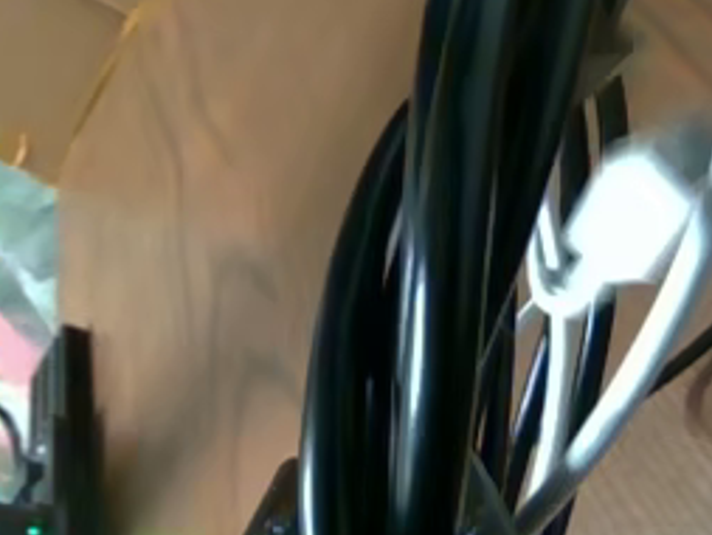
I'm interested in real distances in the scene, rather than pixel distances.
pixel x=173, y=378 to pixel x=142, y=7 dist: 54.1 cm
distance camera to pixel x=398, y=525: 7.9 cm
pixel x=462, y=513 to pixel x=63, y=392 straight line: 59.9 cm
